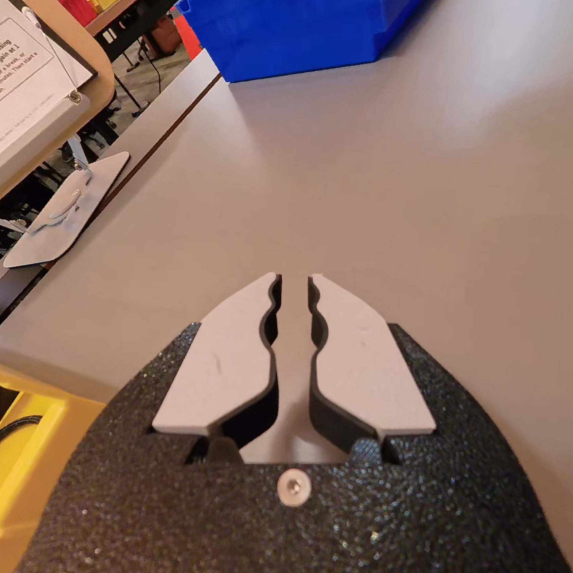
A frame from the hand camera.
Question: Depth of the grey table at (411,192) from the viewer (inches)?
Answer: 8.0 inches, roughly.

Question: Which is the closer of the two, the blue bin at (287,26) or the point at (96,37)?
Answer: The blue bin at (287,26) is closest.

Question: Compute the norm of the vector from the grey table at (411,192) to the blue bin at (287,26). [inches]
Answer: ~11.4 inches

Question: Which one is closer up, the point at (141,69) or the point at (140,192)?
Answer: The point at (140,192) is closer to the camera.

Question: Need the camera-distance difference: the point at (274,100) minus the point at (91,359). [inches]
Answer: Looks like 5.0 inches.

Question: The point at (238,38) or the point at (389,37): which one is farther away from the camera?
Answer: I think the point at (238,38).

